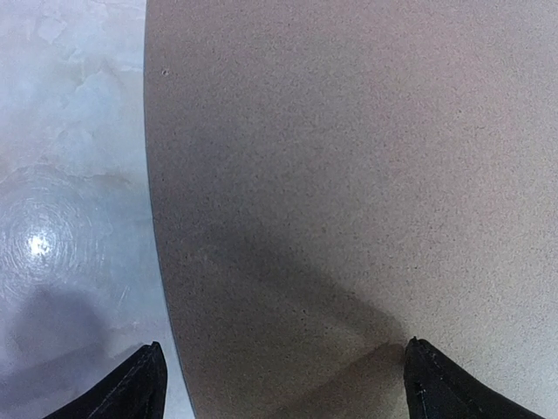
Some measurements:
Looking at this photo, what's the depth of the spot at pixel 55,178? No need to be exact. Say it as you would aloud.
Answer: one hundred two millimetres
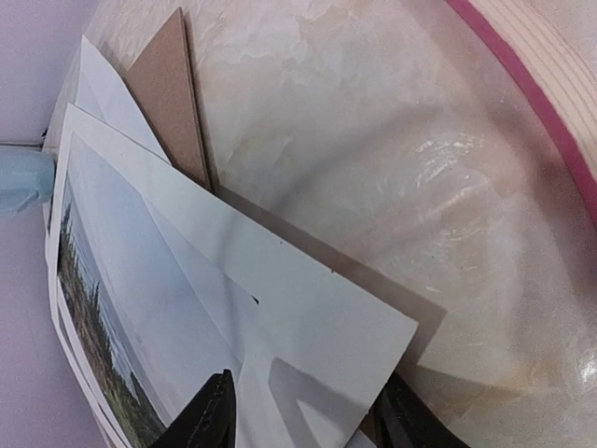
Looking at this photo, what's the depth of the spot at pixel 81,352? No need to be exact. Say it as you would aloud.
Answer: two hundred eighty-three millimetres
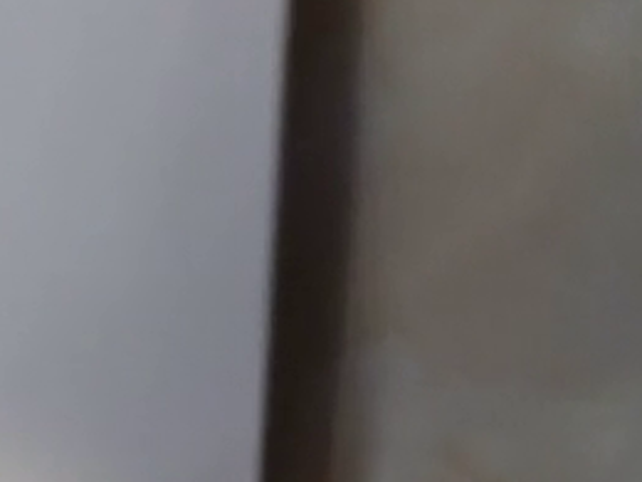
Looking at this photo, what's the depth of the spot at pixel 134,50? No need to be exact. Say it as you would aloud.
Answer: one hundred sixteen millimetres
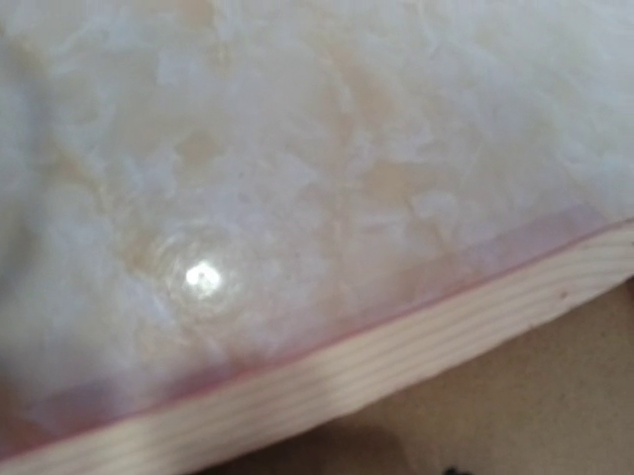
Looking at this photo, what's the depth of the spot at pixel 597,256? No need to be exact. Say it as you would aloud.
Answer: one hundred twelve millimetres
